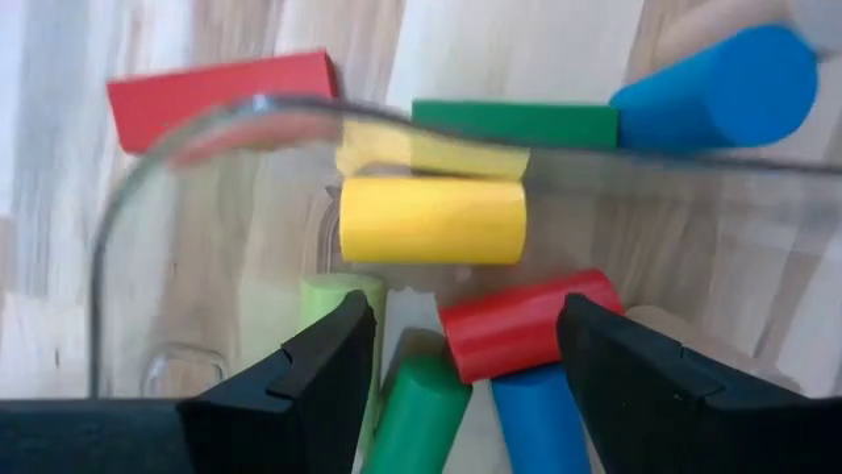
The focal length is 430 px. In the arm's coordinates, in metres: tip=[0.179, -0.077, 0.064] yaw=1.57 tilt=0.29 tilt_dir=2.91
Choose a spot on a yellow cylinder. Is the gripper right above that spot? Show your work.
Yellow cylinder: pixel (413, 219)
Going straight down, the gripper lands at: (441, 279)
Gap right in the image ≈ -0.011 m
Gap up in the image ≈ 0.024 m
Image right, in the arm's axes = (cos(yaw), sin(yaw)) = (cos(1.57), sin(1.57)) = (0.001, 1.000)
Image up, in the arm's axes = (-sin(yaw), cos(yaw)) = (-1.000, 0.001)
Move = gap right · image right + gap up · image up = -0.011 · (0.001, 1.000) + 0.024 · (-1.000, 0.001) = (-0.024, -0.011) m
New position = tip + move = (0.179, -0.077) + (-0.024, -0.011) = (0.155, -0.088) m
Length of the move = √((-0.024)² + (-0.011)²) = 0.026 m
Lined up (within 0.02 m)? 0.026 ≥ 0.02, so no
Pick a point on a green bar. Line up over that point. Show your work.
Green bar: pixel (428, 399)
Going straight down, the gripper lands at: (441, 279)
Gap right in the image ≈ -0.007 m
Gap up in the image ≈ -0.036 m
Image right, in the arm's axes = (cos(yaw), sin(yaw)) = (cos(1.57), sin(1.57)) = (0.001, 1.000)
Image up, in the arm's axes = (-sin(yaw), cos(yaw)) = (-1.000, 0.001)
Move = gap right · image right + gap up · image up = -0.007 · (0.001, 1.000) + (-0.036) · (-1.000, 0.001) = (0.036, -0.007) m
New position = tip + move = (0.179, -0.077) + (0.036, -0.007) = (0.215, -0.084) m
Length of the move = √(0.036² + (-0.007)²) = 0.037 m
Lined up before moving (within 0.02 m)? 0.037 ≥ 0.02, so no
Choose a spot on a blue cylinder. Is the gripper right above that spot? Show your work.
Blue cylinder: pixel (729, 99)
Going straight down, the gripper lands at: (441, 279)
Gap right in the image ≈ 0.066 m
Gap up in the image ≈ 0.054 m
Image right, in the arm's axes = (cos(yaw), sin(yaw)) = (cos(1.57), sin(1.57)) = (0.001, 1.000)
Image up, in the arm's axes = (-sin(yaw), cos(yaw)) = (-1.000, 0.001)
Move = gap right · image right + gap up · image up = 0.066 · (0.001, 1.000) + 0.054 · (-1.000, 0.001) = (-0.054, 0.066) m
New position = tip + move = (0.179, -0.077) + (-0.054, 0.066) = (0.125, -0.011) m
Length of the move = √((-0.054)² + 0.066²) = 0.085 m
Lined up (within 0.02 m)? 0.085 ≥ 0.02, so no
